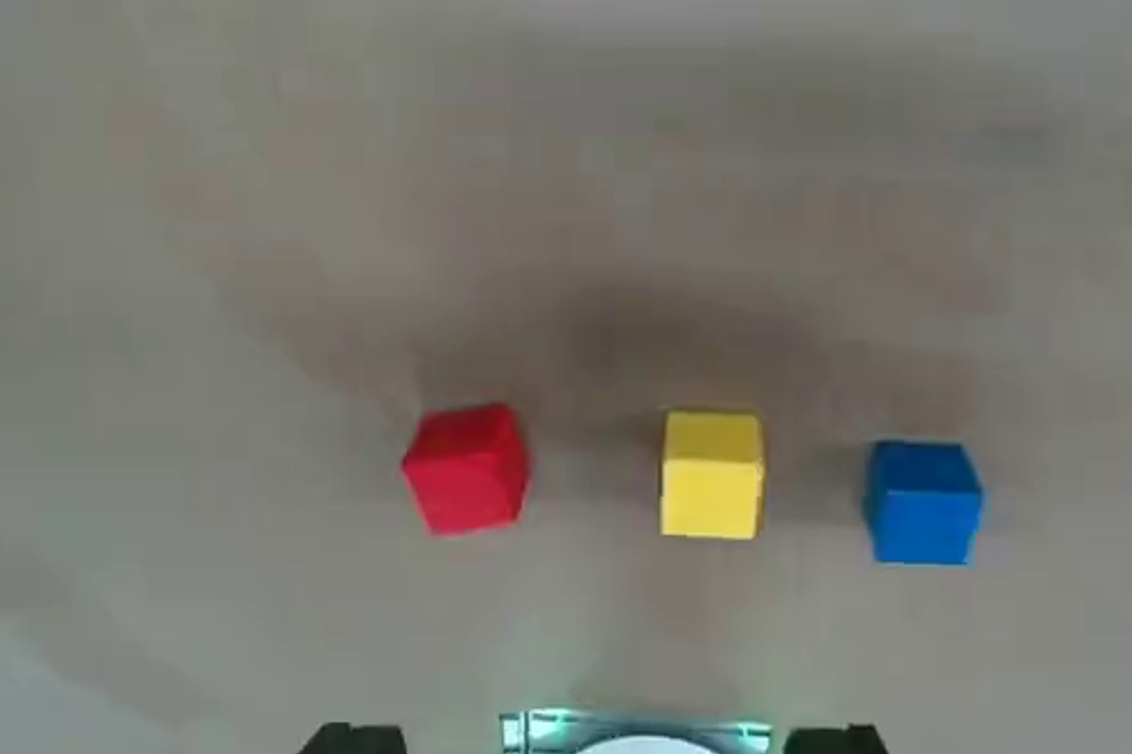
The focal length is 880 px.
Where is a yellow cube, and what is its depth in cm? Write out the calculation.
Location: (712, 466)
Endpoints: (710, 535), (715, 413)
Apparent span = √((715 - 710)² + (535 - 413)²) = 122 px
Actual span ≈ 6.6 cm
Distance = focal length × actual span / apparent span = 880 × 6.6 / 122 = 47.6 cm
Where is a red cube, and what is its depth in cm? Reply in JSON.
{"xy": [466, 461], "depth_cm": 43.6}
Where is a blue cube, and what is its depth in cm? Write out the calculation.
Location: (925, 493)
Endpoints: (922, 443), (922, 563)
Apparent span = 563 - 443 = 120 px
Actual span ≈ 6.6 cm
Distance = focal length × actual span / apparent span = 880 × 6.6 / 120 = 48.4 cm
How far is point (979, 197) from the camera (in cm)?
40.7
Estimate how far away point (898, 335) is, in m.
0.448
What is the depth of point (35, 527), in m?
0.544
